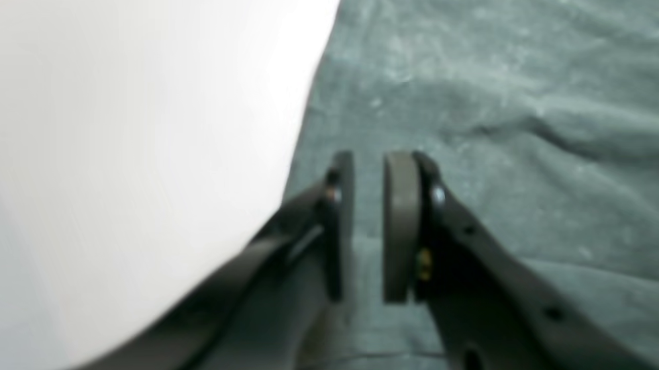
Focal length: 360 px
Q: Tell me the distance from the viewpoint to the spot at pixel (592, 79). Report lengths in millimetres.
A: 186 millimetres
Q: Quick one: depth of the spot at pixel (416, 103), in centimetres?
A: 17.8 centimetres
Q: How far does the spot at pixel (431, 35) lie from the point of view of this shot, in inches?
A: 7.5 inches
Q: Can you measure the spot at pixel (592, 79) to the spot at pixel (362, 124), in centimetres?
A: 13.3 centimetres
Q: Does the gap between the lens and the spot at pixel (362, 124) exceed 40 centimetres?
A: No
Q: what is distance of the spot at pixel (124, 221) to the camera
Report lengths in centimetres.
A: 18.3 centimetres
